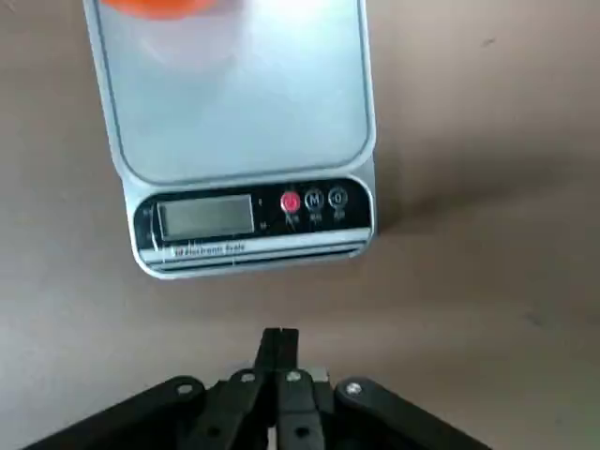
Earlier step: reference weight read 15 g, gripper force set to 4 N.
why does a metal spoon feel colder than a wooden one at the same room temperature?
Metal conducts heat away from your hand faster than wood does.
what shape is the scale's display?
rectangular
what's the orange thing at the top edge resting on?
the scale's platform
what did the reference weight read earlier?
15 g
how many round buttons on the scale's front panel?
three
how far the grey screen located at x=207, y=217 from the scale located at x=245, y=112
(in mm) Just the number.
65
